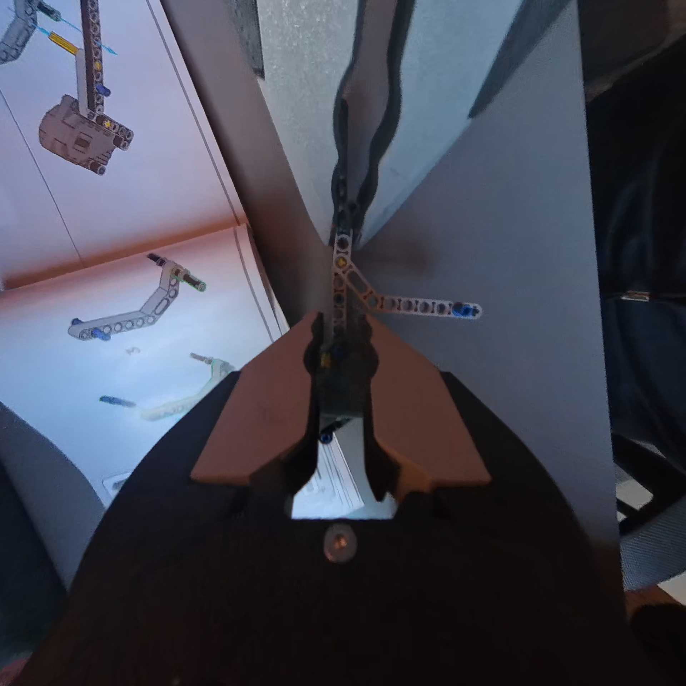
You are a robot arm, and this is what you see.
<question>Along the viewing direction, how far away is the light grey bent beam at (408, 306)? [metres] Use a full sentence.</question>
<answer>The light grey bent beam at (408, 306) has a depth from the camera of 0.137 metres.</answer>
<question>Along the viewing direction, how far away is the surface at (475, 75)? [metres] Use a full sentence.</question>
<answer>The surface at (475, 75) has a depth from the camera of 0.078 metres.</answer>
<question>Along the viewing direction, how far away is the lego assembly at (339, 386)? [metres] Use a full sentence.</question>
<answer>The lego assembly at (339, 386) has a depth from the camera of 0.140 metres.</answer>
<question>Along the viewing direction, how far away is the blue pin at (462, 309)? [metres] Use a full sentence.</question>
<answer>The blue pin at (462, 309) has a depth from the camera of 0.134 metres.</answer>
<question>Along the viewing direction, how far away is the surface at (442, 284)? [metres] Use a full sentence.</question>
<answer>The surface at (442, 284) has a depth from the camera of 0.180 metres.</answer>
